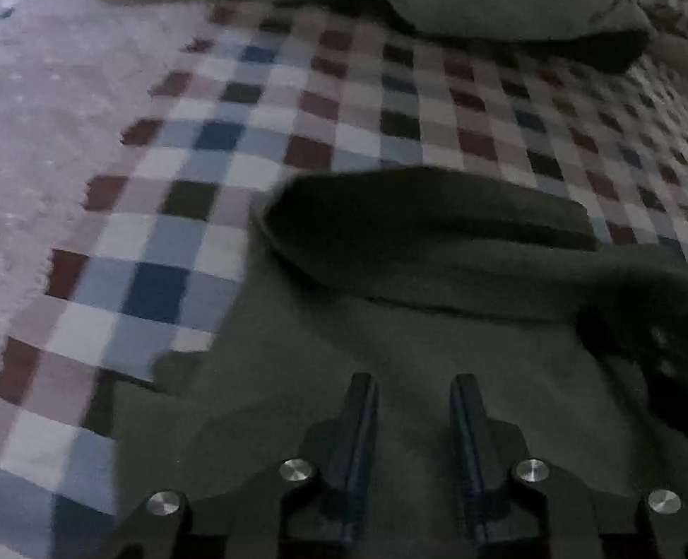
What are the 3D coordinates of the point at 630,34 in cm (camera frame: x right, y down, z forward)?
(30.4, -27.4, 34.5)

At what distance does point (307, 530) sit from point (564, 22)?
364mm

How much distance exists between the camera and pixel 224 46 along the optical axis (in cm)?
26.7

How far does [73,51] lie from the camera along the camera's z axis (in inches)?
9.67

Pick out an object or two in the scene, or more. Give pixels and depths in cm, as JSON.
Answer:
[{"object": "checked bed", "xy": [291, 119], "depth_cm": 23.1}]

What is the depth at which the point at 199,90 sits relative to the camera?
23.6cm

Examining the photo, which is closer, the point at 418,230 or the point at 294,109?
the point at 418,230

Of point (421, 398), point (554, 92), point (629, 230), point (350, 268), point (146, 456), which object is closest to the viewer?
point (146, 456)

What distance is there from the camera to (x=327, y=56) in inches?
11.00

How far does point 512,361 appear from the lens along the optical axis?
15.5 centimetres

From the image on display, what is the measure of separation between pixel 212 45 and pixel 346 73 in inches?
3.89

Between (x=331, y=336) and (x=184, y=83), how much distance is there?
192mm

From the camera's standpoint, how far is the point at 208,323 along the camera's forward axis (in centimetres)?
15.2

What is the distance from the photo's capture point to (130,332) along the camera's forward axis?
0.471 ft

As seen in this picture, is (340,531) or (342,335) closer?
(340,531)

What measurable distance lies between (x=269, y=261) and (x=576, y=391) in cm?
13.1

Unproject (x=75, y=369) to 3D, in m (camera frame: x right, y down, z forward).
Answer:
(-0.095, 0.031, 0.129)

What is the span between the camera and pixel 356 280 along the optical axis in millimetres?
164
